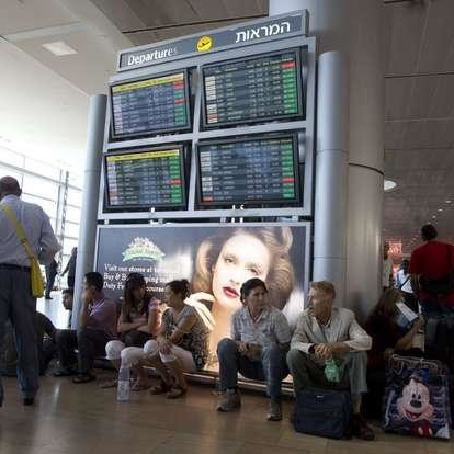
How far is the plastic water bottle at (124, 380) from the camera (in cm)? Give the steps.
Edges: (123, 364), (123, 401)
True span ≈ 29.8 cm
Span in the image = 401 − 364 = 37 px
Focal length ≈ 520 px
Distance from the camera = focal length × true span / span in the image = 520 × 29.8 / 37 = 418.8 cm
